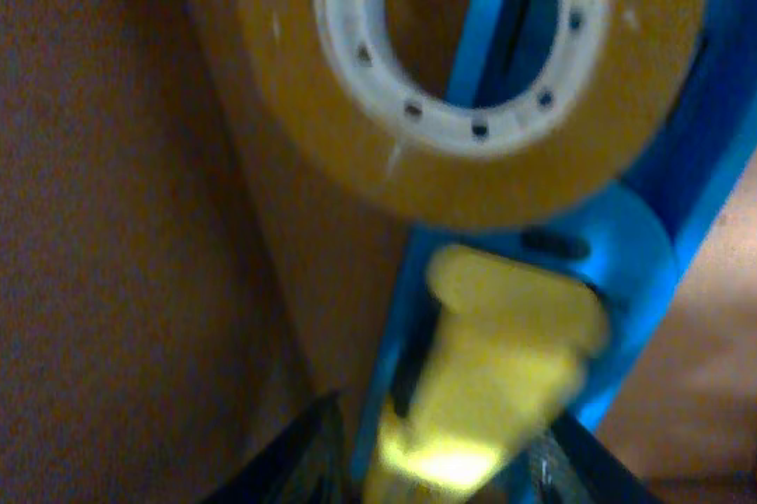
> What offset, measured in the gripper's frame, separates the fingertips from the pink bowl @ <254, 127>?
I can't spot any pink bowl.
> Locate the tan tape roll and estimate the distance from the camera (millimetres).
<484, 168>, 66 millimeters
